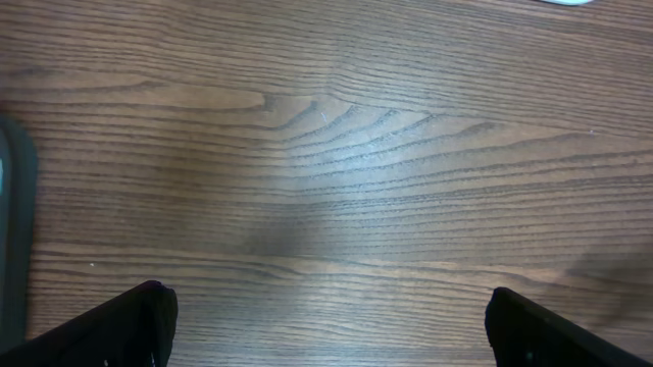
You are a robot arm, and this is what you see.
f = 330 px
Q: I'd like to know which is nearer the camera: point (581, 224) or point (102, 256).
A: In the depth comparison of point (581, 224) and point (102, 256), the closer one is point (102, 256).
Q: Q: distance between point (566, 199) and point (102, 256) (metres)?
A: The vector from point (566, 199) to point (102, 256) has a length of 0.377 meters.
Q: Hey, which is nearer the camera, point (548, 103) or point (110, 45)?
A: Out of point (548, 103) and point (110, 45), closest to the camera is point (110, 45).
